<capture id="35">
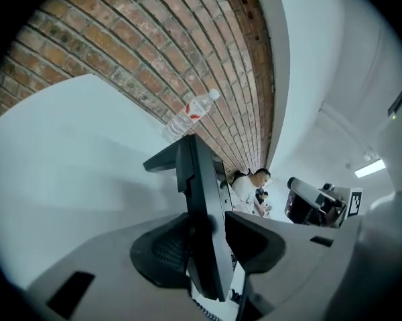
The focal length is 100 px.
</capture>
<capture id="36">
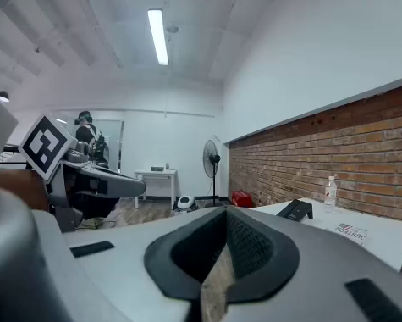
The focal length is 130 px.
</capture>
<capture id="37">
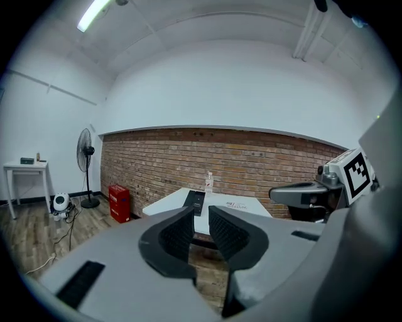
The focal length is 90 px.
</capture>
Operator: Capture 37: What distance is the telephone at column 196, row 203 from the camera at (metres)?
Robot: approx. 0.570 meters
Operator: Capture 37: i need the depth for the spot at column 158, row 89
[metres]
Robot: approx. 1.080 meters
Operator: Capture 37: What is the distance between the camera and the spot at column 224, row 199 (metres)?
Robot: approx. 0.806 meters
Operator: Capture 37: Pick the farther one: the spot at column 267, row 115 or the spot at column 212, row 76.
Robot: the spot at column 212, row 76
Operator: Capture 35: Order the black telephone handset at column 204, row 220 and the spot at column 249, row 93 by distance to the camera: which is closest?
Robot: the black telephone handset at column 204, row 220
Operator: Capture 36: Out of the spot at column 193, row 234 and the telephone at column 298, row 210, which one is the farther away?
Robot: the telephone at column 298, row 210
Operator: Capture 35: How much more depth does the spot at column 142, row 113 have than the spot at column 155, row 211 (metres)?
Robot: approx. 0.193 meters
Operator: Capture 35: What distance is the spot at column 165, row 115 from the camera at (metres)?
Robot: approx. 0.410 meters
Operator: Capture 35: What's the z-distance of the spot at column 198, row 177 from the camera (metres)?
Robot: approx. 0.101 meters
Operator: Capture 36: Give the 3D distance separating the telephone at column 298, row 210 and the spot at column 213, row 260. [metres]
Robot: approx. 0.671 meters
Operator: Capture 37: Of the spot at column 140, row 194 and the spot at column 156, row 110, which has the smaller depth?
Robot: the spot at column 156, row 110
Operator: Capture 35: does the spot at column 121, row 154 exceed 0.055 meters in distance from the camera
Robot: yes
